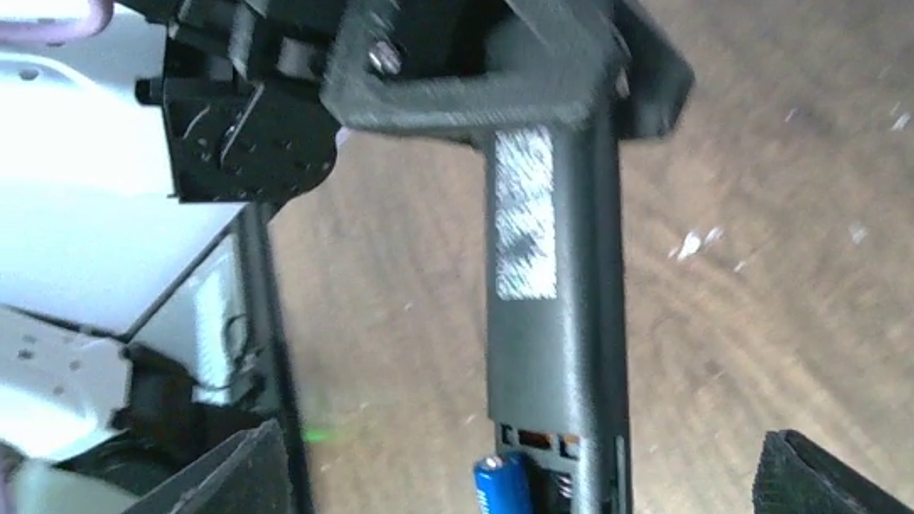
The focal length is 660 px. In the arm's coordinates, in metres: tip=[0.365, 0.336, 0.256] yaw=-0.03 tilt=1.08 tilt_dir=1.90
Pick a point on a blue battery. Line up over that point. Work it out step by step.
Blue battery: pixel (505, 497)
Spot straight below the gripper: (558, 474)
Offset right in the picture ~ -0.008 m
Offset up in the picture ~ -0.003 m
Picture right, in the arm's axes = (cos(yaw), sin(yaw)) = (cos(-0.03), sin(-0.03)) = (1.000, -0.030)
Picture up, in the arm's axes = (-sin(yaw), cos(yaw)) = (0.030, 1.000)
Move = offset right * picture right + offset up * picture up = -0.008 * (1.000, -0.030) + (-0.003) * (0.030, 1.000) = (-0.008, -0.003) m
Goal = tip + move = (0.365, 0.336) + (-0.008, -0.003) = (0.357, 0.333) m
Distance to move = sqrt((-0.008)**2 + (-0.003)**2) = 0.009 m
Lined up already (within 0.02 m)? 0.009 < 0.02, so yes
